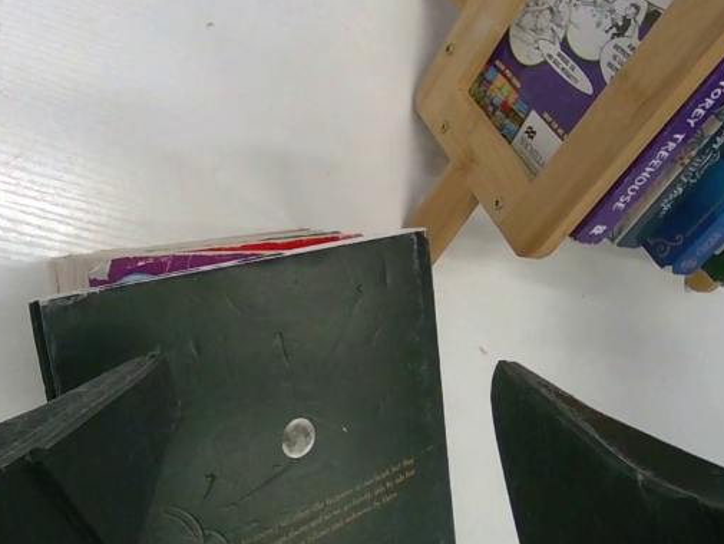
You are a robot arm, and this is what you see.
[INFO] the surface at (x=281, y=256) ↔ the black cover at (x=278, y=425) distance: 6 centimetres
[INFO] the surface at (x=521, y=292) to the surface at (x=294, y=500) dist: 30 centimetres
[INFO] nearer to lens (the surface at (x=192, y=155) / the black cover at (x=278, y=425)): The black cover at (x=278, y=425)
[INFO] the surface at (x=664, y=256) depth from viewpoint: 35 centimetres
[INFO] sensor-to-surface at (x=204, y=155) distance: 33 centimetres
